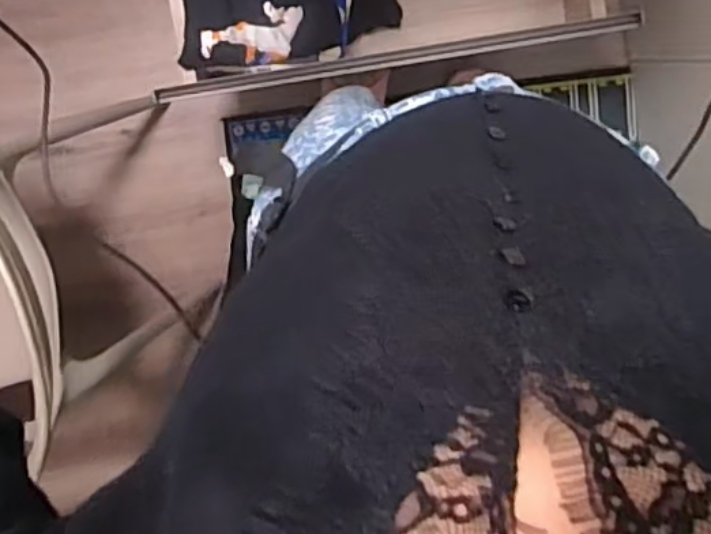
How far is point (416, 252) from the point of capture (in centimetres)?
29.4

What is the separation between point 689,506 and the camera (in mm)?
207

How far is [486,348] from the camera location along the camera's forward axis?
0.842ft

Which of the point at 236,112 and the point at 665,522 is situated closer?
the point at 665,522

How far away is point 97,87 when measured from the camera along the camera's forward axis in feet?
5.349

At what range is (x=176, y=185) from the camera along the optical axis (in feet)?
5.282

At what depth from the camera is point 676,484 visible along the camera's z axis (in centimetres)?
21.3

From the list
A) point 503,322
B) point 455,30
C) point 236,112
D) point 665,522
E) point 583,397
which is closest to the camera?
point 665,522

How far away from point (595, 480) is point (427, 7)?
106.1cm

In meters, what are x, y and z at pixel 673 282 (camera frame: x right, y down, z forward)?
(0.110, 0.004, 0.275)

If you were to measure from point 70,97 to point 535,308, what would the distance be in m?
1.536

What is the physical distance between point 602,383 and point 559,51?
1336mm

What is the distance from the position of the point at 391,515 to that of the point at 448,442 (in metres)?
0.027

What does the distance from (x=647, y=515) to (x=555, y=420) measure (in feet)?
0.118

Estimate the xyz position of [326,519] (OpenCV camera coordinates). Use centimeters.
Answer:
(-0.8, 6.3, 21.1)

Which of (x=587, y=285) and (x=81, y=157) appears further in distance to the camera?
(x=81, y=157)

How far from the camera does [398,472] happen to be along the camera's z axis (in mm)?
223

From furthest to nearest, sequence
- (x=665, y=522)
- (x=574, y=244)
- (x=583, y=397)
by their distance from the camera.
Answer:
(x=574, y=244)
(x=583, y=397)
(x=665, y=522)

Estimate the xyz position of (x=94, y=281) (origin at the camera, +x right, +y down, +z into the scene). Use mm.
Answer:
(-546, 23, 1646)

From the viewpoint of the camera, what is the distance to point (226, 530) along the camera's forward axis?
211 millimetres

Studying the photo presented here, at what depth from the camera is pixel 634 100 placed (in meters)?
1.468

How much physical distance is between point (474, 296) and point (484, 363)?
0.032 meters
